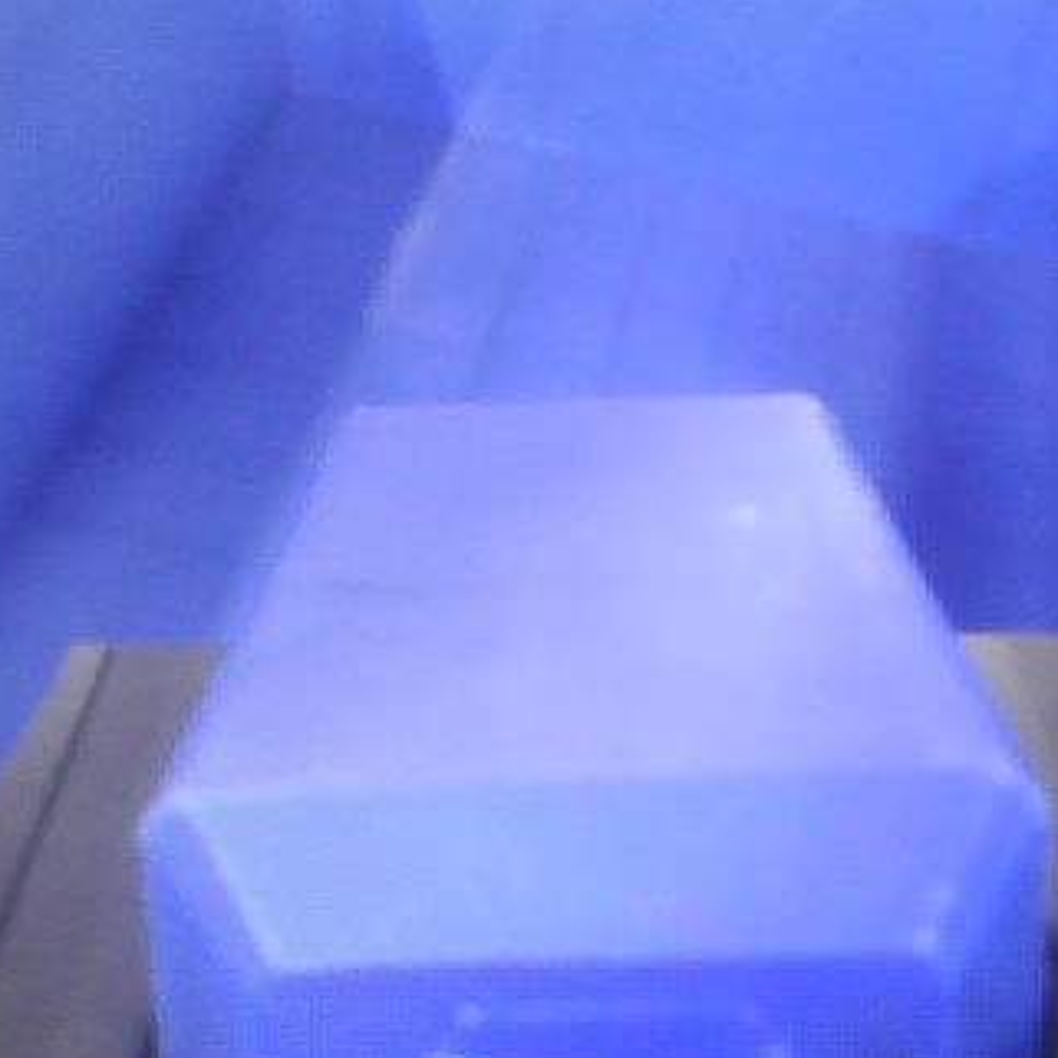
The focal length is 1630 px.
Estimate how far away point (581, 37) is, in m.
0.492
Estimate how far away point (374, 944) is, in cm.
7.0
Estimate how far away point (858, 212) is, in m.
0.511
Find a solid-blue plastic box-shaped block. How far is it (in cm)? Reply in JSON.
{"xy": [601, 815], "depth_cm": 7.3}
